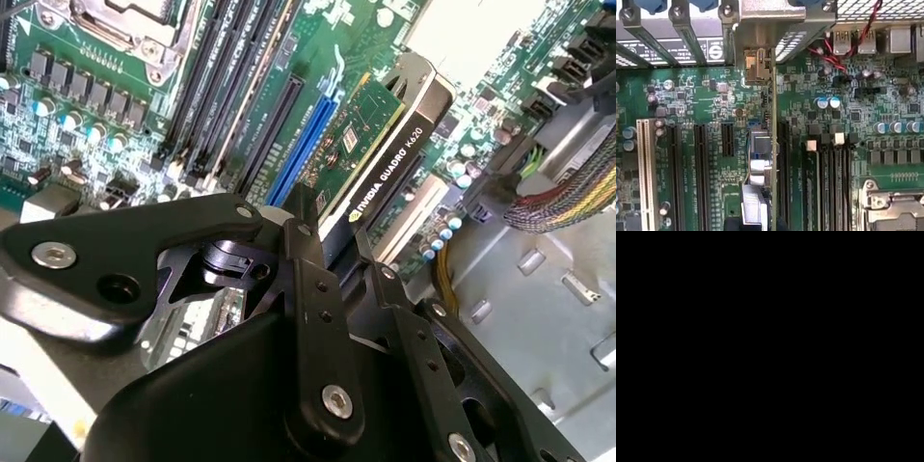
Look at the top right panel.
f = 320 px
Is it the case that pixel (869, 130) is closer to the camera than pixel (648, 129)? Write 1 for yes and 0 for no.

0

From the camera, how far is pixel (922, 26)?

22 centimeters.

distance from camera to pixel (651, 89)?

23 centimeters.

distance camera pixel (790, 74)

24 centimeters.

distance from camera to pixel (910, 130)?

25 centimeters.

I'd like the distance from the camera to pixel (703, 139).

23 centimeters.

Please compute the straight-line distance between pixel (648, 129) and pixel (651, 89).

3 centimeters.

